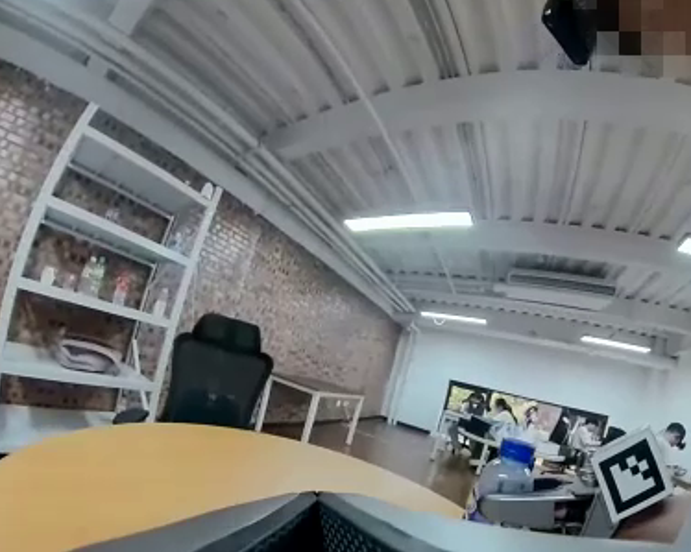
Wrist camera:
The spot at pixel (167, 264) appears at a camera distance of 1.92 m.
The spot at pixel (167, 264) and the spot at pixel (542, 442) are 3.20 m apart.
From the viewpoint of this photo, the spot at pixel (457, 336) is 5.31 m away.
